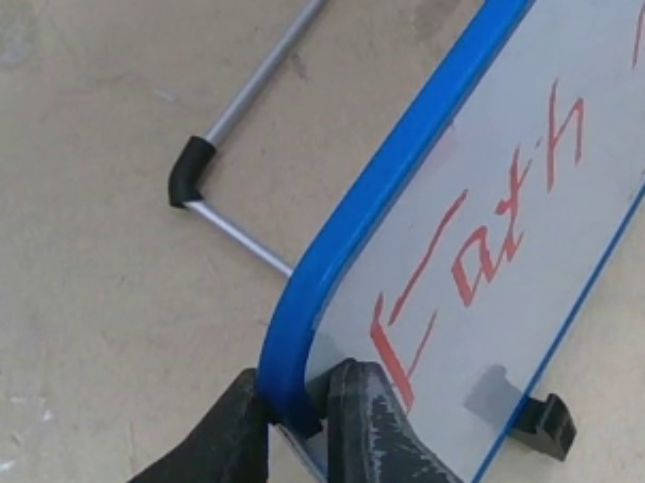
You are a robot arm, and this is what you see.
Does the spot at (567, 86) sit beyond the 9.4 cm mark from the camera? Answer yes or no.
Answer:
Yes.
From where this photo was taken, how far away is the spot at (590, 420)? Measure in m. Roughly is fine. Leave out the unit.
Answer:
0.34
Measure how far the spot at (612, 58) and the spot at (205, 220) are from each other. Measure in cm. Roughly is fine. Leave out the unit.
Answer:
17
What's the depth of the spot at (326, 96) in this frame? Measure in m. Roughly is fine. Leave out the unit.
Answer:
0.35
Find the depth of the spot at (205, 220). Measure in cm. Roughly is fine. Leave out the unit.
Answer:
33
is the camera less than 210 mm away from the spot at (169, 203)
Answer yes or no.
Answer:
No.
